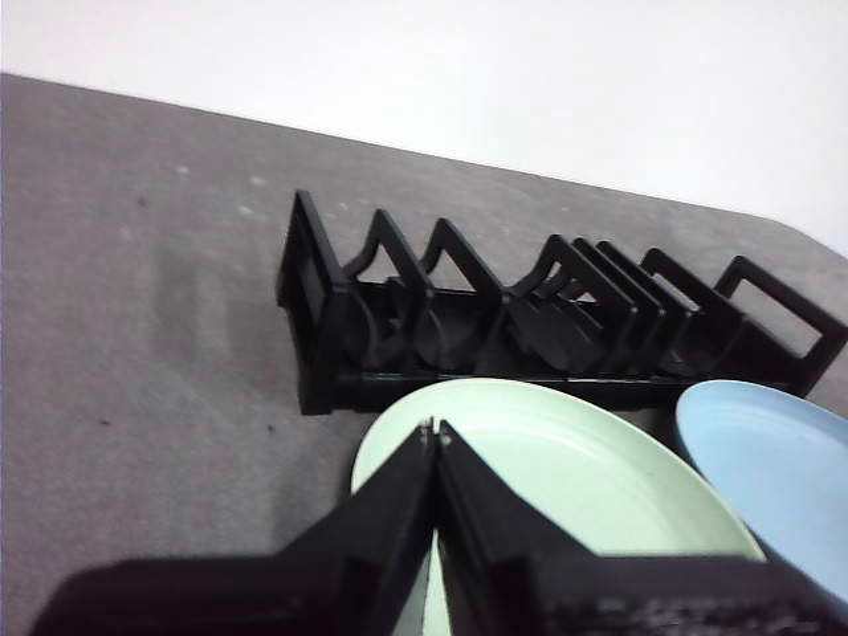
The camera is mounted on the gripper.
What's the depth to the green plate at (570, 464), in millimeters?
347 mm.

What's the depth to the rack at (530, 319), in millimeters?
442 mm.

What's the horizontal offset of the green plate at (570, 464) from the tool tip in this view, in millimeters?
Right 78 mm.

